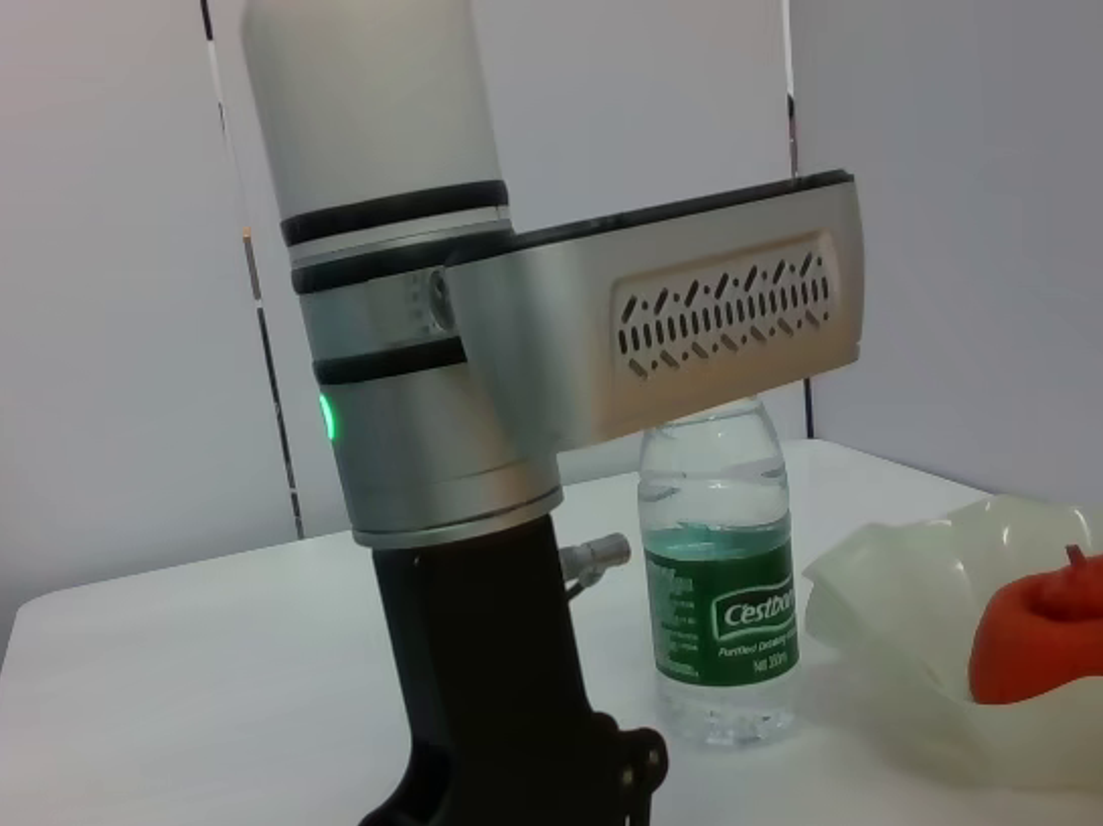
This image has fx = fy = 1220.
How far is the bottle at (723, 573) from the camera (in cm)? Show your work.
Physical span ≈ 5.6 cm
Edges: (649, 579), (790, 568)
Span in pixels = √((790 - 649)² + (579 - 568)²) = 141 px
Depth = focal length · physical span / span in pixels = 1220 · 5.6 / 141 = 48.5 cm
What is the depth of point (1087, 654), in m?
0.439
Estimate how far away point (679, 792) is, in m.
0.481
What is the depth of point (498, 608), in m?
0.308
